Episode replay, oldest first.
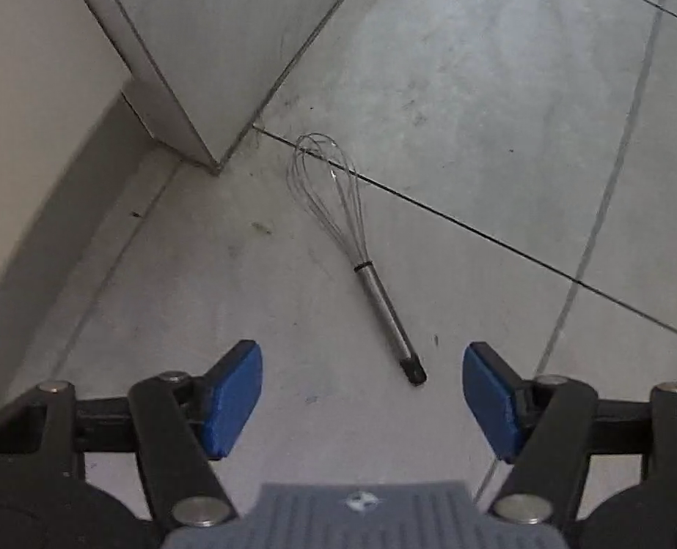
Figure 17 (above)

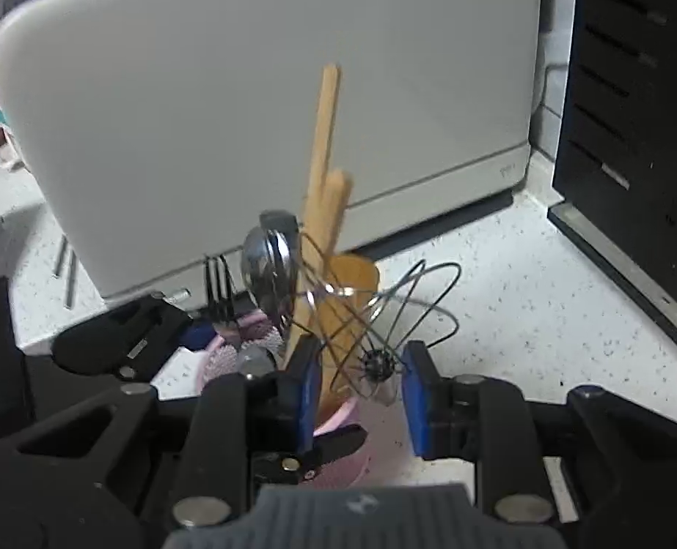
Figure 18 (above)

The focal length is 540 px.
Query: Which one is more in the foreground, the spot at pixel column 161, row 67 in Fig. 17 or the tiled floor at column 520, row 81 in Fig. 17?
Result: the spot at pixel column 161, row 67 in Fig. 17
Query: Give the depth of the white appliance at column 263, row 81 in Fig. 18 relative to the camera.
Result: approx. 31.1 cm
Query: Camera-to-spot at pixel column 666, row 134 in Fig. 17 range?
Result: approx. 38.0 cm
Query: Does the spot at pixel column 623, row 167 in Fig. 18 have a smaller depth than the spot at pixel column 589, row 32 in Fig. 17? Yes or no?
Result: yes
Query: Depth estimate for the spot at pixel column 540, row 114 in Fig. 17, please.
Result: approx. 39.3 cm
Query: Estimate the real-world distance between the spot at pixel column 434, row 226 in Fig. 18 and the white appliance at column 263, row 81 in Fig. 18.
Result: approx. 22.1 cm
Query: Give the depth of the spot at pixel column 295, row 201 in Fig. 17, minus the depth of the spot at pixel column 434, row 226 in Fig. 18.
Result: -8.1 cm
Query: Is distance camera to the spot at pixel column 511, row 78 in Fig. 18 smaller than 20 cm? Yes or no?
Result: no
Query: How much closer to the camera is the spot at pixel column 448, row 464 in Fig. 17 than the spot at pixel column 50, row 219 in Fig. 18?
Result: 21.5 cm
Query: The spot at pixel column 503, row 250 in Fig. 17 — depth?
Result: approx. 37.1 cm
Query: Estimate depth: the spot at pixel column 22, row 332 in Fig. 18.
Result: approx. 44.8 cm
